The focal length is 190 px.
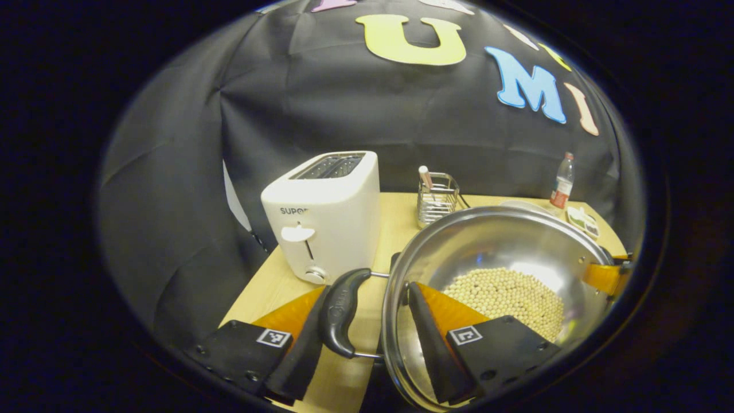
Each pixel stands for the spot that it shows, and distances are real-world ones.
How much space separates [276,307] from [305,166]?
24.2 cm

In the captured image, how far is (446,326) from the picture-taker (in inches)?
2.86

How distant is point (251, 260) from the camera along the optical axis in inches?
22.78

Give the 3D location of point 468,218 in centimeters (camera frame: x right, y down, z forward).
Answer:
(12.3, 1.2, 19.7)

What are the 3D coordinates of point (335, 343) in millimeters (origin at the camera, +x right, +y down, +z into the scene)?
(-19, 95, 84)

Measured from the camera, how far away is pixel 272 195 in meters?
0.175

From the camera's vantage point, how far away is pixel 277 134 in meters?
0.479

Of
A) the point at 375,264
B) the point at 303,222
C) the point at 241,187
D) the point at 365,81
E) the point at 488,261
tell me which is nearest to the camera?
the point at 303,222

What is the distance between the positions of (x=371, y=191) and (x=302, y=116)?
394 mm

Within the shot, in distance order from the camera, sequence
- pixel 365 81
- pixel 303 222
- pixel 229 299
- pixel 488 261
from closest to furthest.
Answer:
1. pixel 303 222
2. pixel 488 261
3. pixel 365 81
4. pixel 229 299

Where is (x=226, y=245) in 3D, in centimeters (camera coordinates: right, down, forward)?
(-48.8, 14.2, 48.9)

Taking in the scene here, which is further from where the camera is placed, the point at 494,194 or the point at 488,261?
the point at 494,194

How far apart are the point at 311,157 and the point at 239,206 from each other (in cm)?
38.3

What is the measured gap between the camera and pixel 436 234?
7.05 inches

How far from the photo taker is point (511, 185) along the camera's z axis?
1.587 feet

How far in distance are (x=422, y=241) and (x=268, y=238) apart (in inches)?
28.24

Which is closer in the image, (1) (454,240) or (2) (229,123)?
(1) (454,240)

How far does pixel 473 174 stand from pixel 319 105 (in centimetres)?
51.4

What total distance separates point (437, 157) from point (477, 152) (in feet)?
0.436

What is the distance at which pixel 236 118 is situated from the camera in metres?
0.440

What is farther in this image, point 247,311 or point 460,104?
point 460,104

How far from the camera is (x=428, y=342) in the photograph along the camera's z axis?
0.214 ft

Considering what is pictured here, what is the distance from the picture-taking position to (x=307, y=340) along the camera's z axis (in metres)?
0.065
